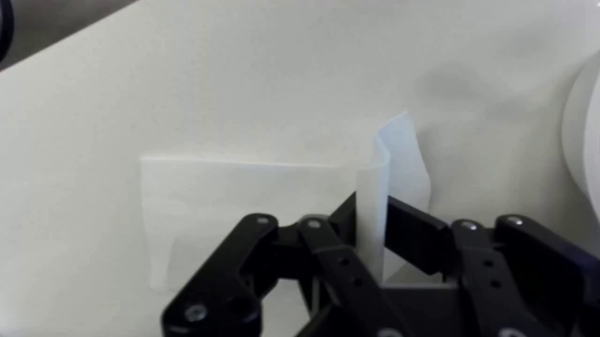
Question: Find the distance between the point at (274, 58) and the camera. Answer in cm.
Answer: 19.3

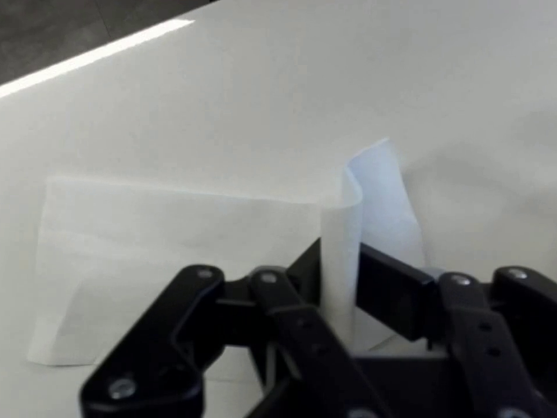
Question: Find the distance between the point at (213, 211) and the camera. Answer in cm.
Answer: 19.2

